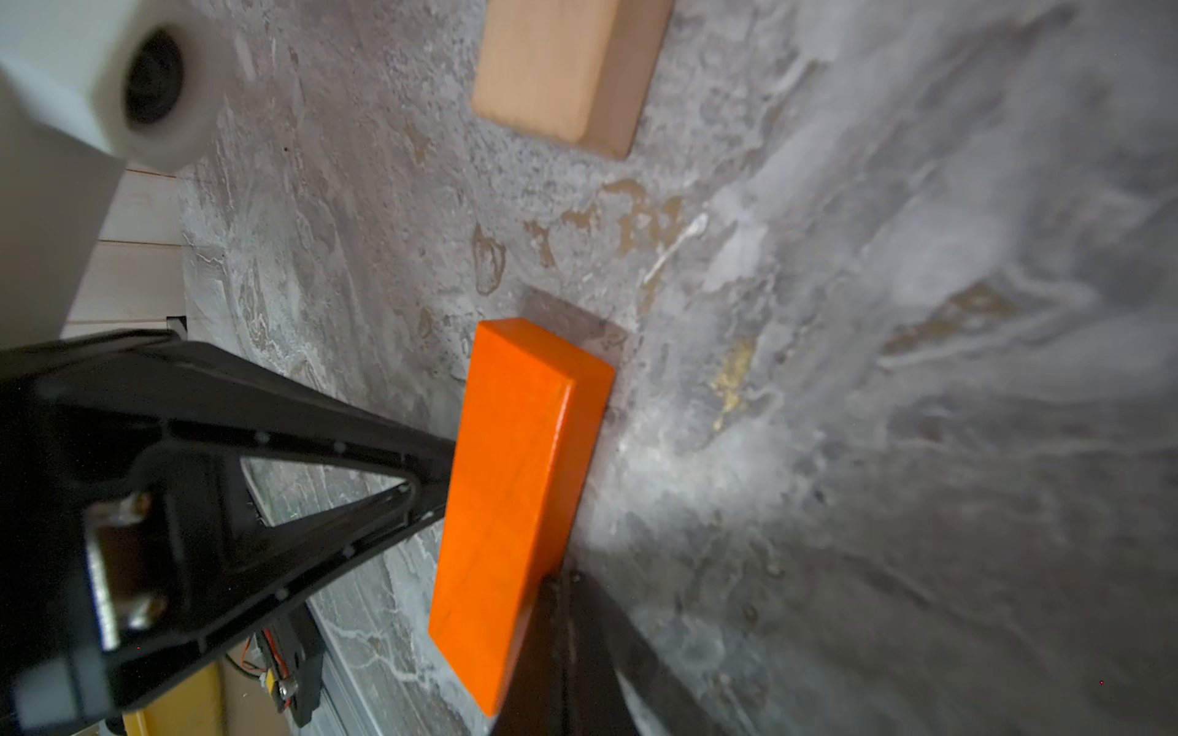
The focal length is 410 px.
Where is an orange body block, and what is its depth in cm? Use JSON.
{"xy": [537, 384], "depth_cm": 7.6}
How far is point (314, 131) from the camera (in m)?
0.156
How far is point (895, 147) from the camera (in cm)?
5.1
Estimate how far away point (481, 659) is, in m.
0.095
